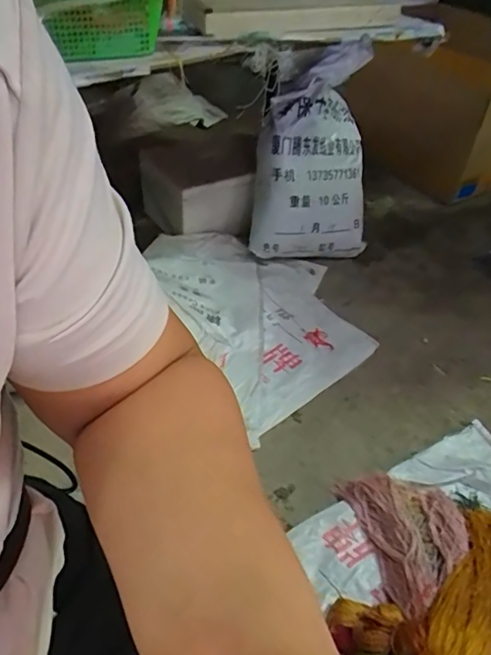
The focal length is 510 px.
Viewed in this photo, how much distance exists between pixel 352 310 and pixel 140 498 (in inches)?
51.96

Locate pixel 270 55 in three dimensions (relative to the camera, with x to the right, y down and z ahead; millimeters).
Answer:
(51, -552, 1027)

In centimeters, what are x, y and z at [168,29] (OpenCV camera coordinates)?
(-16.2, -62.8, 106.9)

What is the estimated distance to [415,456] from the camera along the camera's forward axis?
3.625 feet

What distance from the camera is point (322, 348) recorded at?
1.351m

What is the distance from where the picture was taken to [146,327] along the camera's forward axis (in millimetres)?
284

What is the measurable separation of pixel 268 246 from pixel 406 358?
54.1cm

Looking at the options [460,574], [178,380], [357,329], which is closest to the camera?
[178,380]

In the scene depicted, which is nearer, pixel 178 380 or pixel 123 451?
pixel 123 451

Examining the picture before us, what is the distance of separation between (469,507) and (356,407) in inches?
13.59

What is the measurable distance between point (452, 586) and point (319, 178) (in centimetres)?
112.3

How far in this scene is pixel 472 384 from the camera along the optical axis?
1313mm

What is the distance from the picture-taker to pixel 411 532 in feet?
3.090

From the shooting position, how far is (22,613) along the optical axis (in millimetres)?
326

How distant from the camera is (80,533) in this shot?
1.473 feet

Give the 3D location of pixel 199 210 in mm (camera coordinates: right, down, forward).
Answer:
(-163, -416, 1800)

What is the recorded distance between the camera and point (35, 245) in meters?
0.207

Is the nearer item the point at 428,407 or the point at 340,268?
the point at 428,407

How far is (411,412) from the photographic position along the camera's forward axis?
1204 mm

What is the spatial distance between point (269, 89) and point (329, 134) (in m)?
0.486

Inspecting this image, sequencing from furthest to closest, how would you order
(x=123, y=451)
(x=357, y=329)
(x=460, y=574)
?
(x=357, y=329), (x=460, y=574), (x=123, y=451)

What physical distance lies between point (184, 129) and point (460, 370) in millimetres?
1870
